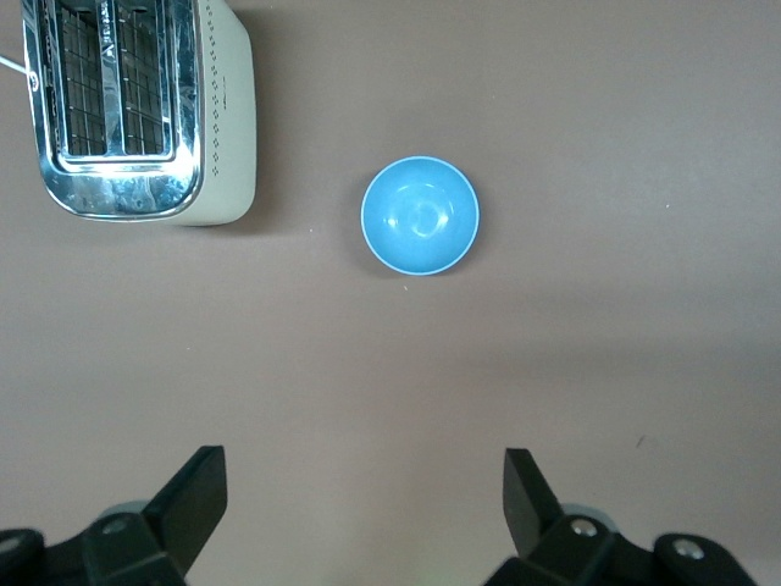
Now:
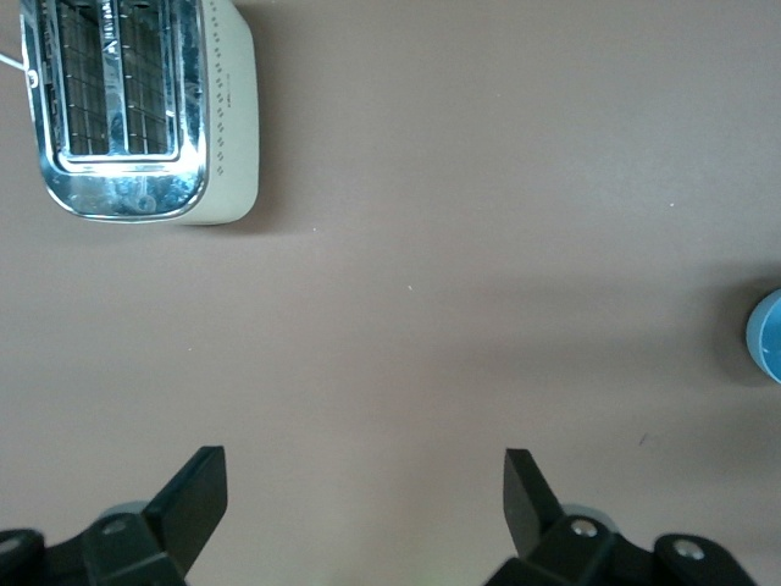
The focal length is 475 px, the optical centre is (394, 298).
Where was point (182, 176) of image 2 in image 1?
[177, 176]
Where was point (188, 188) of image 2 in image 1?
[183, 188]
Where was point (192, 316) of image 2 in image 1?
[190, 317]
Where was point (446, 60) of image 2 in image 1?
[441, 63]
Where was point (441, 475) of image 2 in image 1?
[437, 476]
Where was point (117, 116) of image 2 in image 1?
[115, 117]
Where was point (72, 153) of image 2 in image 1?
[71, 153]
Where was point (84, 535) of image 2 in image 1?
on the gripper
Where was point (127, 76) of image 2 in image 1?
[125, 78]
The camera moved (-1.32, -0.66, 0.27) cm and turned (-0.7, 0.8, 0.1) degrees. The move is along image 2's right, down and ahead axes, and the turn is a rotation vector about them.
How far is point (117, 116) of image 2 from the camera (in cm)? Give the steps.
Same point in image 1: (115, 117)
Lens distortion: small
Without the rotation = (115, 117) rotated by (0.7, -0.8, -0.1) degrees = (104, 109)
Shift in x = 104 - 117 = -13 px
Pixels from centre = 104 - 394 = -290 px
Depth = (focal length · move right - pixels from centre · move ahead) / shift = (475 · (-1.32) - (-290) · 0.27) / (-13) = (-627 - (-78.3)) / (-13) = -548.7 / (-13) = 42.2 cm
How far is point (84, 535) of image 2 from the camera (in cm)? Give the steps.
Same point in image 1: it moves with the camera, so can't triangulate
Depth ≈ 10.5 cm
